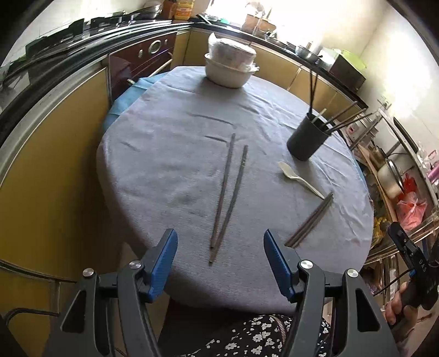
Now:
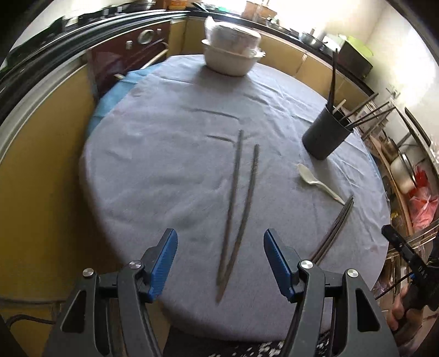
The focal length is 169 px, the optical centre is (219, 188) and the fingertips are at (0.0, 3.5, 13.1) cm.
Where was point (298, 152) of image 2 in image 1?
[281, 153]
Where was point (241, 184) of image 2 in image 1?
[232, 174]
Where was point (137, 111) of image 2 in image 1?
[147, 113]
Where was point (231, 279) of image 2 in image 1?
[221, 246]
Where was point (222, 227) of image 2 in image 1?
[215, 205]
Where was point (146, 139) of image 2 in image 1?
[155, 135]
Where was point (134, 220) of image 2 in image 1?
[145, 195]
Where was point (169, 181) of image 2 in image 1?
[174, 168]
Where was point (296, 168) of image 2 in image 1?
[278, 165]
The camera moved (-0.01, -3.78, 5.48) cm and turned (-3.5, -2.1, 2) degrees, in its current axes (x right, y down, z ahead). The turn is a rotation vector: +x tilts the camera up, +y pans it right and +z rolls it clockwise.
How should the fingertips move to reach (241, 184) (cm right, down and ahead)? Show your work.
Same point in image 1: (232, 174)
Lens distortion: small
Corrected for the turn = (232, 174) rotated by (3.5, 2.1, -2) degrees = (238, 163)
Parallax in y = 163 − 184 = -21 px
Pixels from centre = 163 − 188 = -25 px
Depth = (focal length × move down − pixels from centre × move ahead) / parallax = (169 × (-3.78) − (-25) × 5.48) / (-21) = (-638.82 − (-137)) / (-21) = -501.82 / (-21) = 23.9 cm
Right of the camera = (x − centre x) × depth / focal length = (241 − 219) × 23.9 / 169 = 3.1 cm
Down from the camera = (y − centre y) × depth / focal length = (184 − 188) × 23.9 / 169 = -0.6 cm
From the fingertips = (right, down, depth) − fingertips = (3.1, -0.6, 23.9) − (0.0, 3.5, 13.1) = (3.1, -4.1, 10.8) cm
Between the fingers? no
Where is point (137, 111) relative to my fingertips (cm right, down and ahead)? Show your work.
Same point in image 1: (147, 113)
Lens distortion: too large to triangulate
Depth ≈ 26.1 cm
Right of the camera ≈ -15.1 cm
Down from the camera ≈ -14.1 cm
From the fingertips = (right, down, depth) − fingertips = (-15.1, -14.1, 26.1) − (0.0, 3.5, 13.1) = (-15.1, -17.6, 13.0) cm
Between the fingers? no
